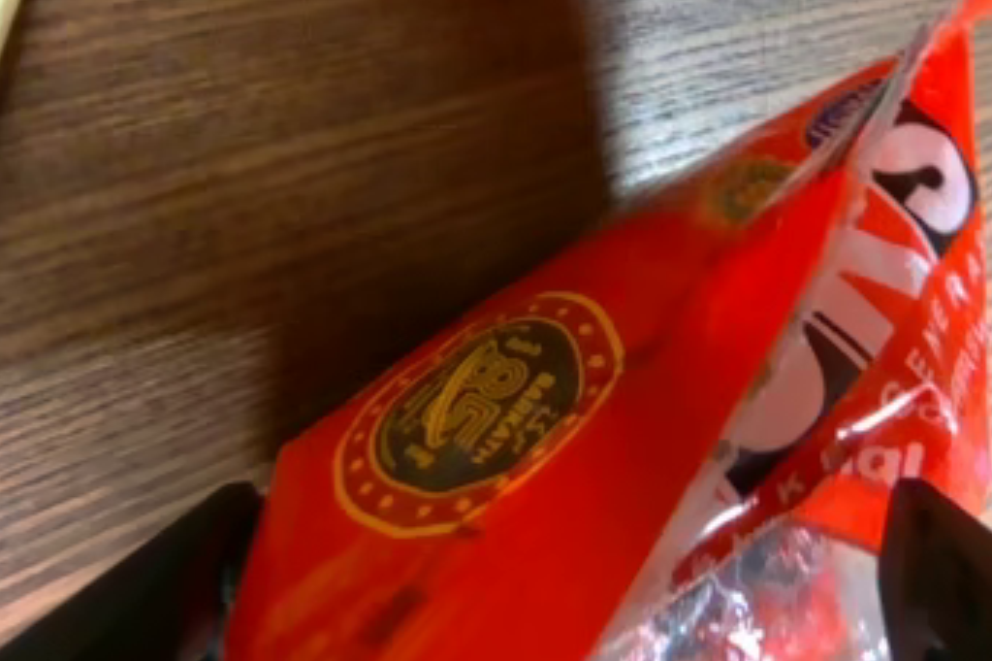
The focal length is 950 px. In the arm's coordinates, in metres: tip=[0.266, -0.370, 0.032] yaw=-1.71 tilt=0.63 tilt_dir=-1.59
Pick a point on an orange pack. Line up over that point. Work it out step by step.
Orange pack: pixel (699, 388)
Spot straight below the gripper: (388, 347)
Offset right in the picture: about 0.005 m
Offset up in the picture: about 0.021 m (measured in the arm's xy plane; from this camera angle, the point appears below the landing spot)
Picture right, in the arm's axes = (cos(yaw), sin(yaw)) = (cos(-1.71), sin(-1.71)) = (-0.139, -0.990)
Picture up, in the arm's axes = (-sin(yaw), cos(yaw)) = (0.990, -0.139)
Move = offset right * picture right + offset up * picture up = 0.005 * (-0.139, -0.990) + 0.021 * (0.990, -0.139) = (0.020, -0.008) m
Target = tip + move = (0.266, -0.370) + (0.020, -0.008) = (0.286, -0.378) m
Length of the move = sqrt(0.020^2 + (-0.008)^2) = 0.022 m
Lined up before moving (within 0.02 m)? 0.022 >= 0.02, so no
